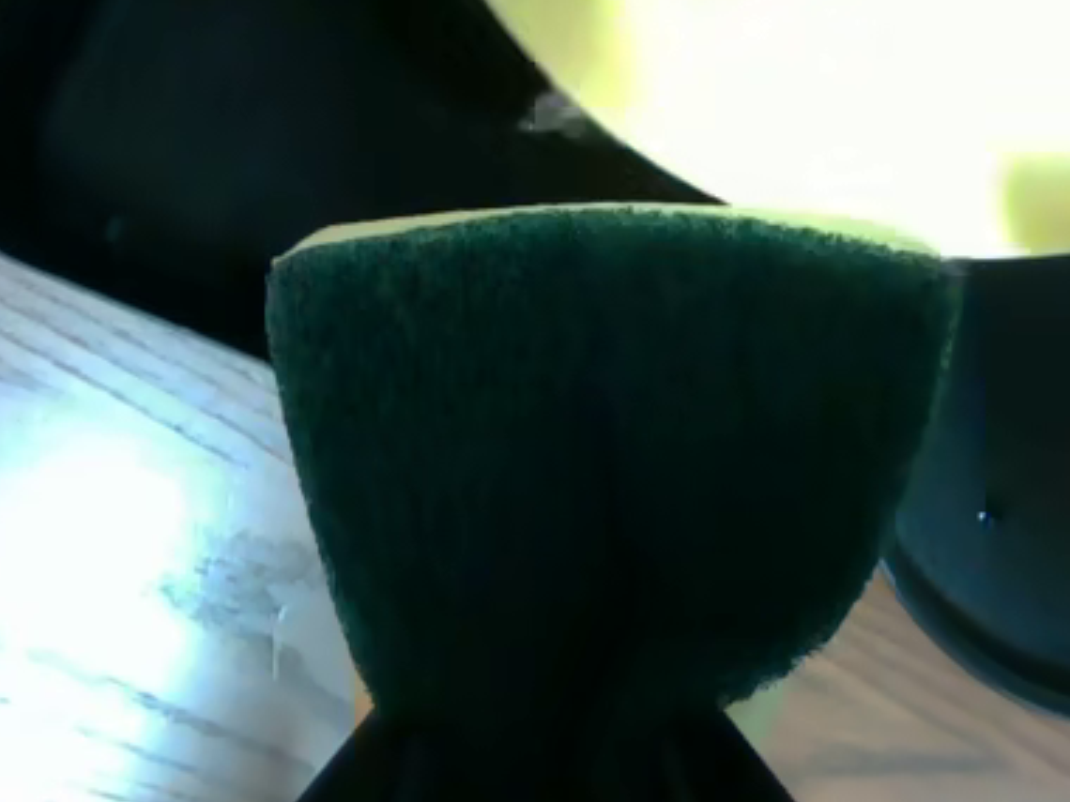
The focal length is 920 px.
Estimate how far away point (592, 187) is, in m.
0.27
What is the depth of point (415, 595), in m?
0.08
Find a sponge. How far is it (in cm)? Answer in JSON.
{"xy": [606, 389], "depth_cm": 7.7}
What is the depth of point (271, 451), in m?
0.26
